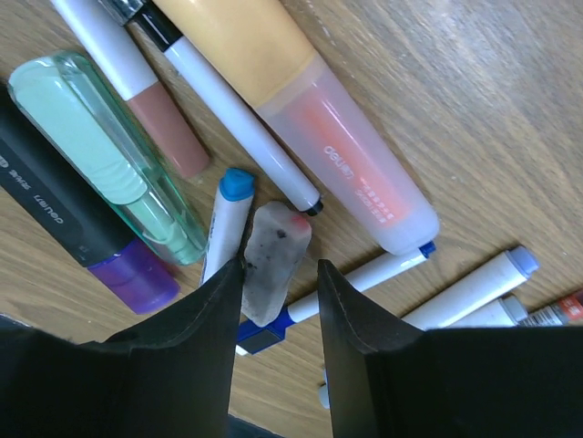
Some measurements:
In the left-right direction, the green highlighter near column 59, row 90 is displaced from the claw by six centimetres left.
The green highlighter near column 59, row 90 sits ten centimetres from the camera.
